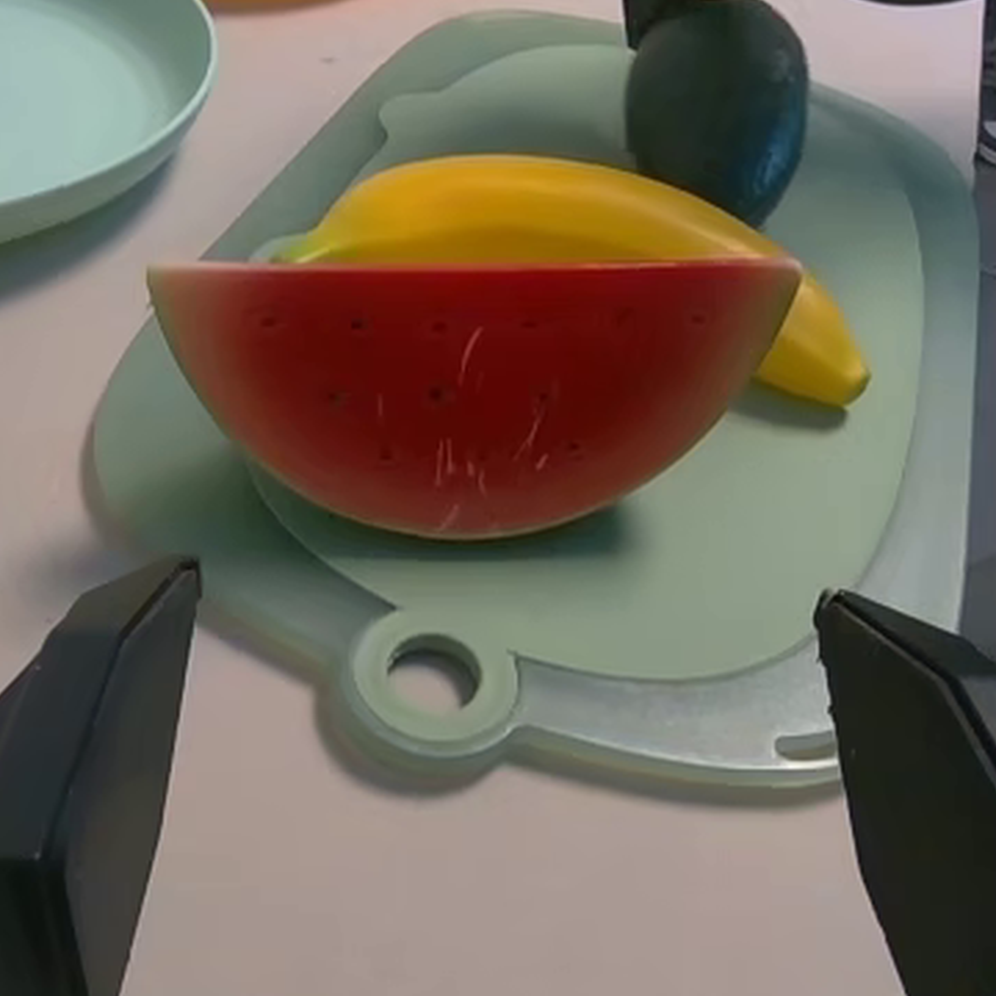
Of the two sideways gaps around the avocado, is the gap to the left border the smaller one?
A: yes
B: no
B
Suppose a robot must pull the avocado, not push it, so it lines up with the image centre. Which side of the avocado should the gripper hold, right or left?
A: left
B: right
A
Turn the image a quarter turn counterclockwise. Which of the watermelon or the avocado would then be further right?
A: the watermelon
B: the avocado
A
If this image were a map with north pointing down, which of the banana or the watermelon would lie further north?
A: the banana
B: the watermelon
B
